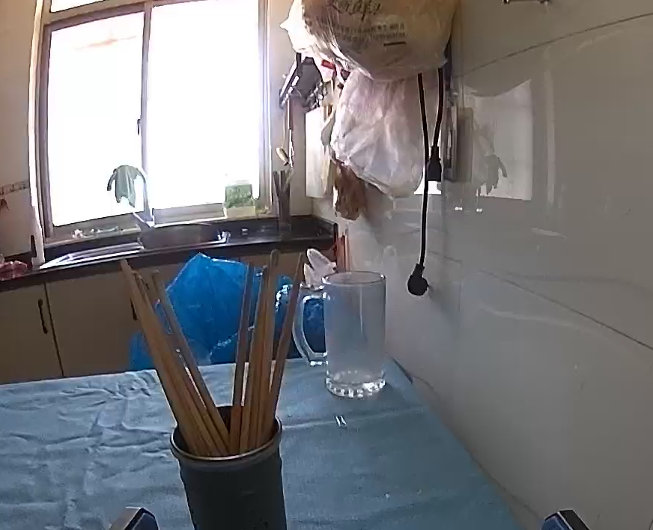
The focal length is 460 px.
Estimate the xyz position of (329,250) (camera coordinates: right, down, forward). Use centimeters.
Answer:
(0.9, -5.2, 162.3)

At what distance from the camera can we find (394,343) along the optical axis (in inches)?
40.83

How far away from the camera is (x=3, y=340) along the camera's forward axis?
1.452 meters

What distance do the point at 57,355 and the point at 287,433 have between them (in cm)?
142.4

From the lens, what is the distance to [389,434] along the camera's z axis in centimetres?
47.4

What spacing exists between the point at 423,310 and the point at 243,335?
554 millimetres

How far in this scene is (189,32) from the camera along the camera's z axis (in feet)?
6.615

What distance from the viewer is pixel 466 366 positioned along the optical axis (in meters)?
0.680

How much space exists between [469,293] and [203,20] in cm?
204.3

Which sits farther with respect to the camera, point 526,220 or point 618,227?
point 526,220

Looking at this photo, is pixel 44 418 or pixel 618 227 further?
pixel 44 418

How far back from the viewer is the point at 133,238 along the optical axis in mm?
2017

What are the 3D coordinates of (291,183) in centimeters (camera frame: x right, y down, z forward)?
(-15.5, -37.0, 203.6)

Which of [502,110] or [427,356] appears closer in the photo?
[502,110]

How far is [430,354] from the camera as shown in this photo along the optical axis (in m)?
0.824

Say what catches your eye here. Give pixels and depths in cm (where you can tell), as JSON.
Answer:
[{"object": "clear glass mug", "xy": [354, 334]}, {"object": "blue tablecloth", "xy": [43, 483], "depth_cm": 37.4}, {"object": "dark round holder", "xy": [236, 494], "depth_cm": 27.4}]

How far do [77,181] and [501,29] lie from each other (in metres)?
2.099

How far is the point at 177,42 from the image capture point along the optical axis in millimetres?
2016
